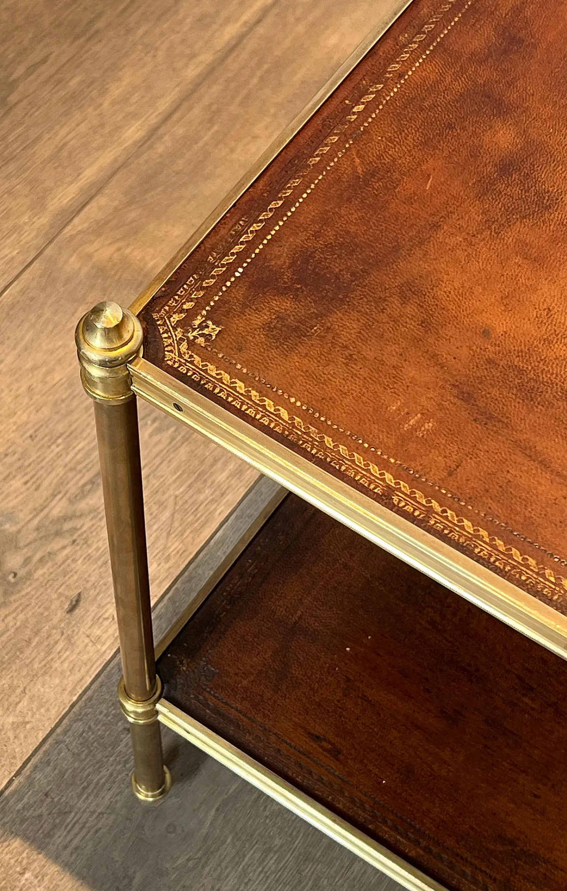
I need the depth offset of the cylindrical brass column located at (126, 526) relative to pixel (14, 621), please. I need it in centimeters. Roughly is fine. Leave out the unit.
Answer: -35
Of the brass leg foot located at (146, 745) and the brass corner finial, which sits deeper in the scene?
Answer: brass leg foot
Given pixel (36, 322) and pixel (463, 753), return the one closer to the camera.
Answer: pixel (463, 753)
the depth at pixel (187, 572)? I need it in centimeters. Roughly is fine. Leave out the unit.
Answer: 138
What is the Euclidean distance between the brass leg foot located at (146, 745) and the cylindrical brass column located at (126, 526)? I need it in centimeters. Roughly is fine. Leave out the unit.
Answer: 26
